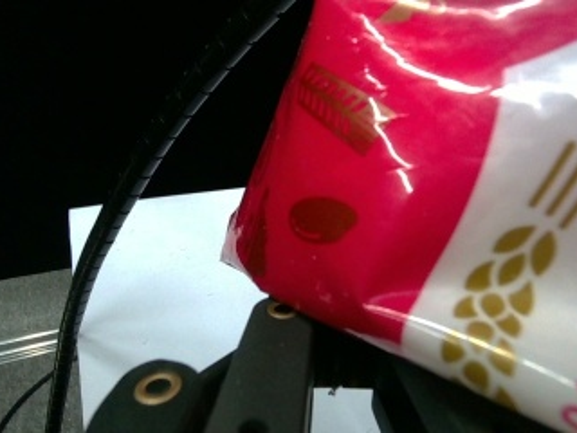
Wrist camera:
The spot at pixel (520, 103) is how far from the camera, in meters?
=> 0.055 m
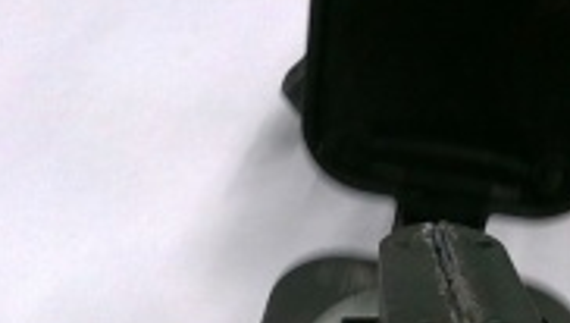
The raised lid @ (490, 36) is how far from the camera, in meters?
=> 0.152 m
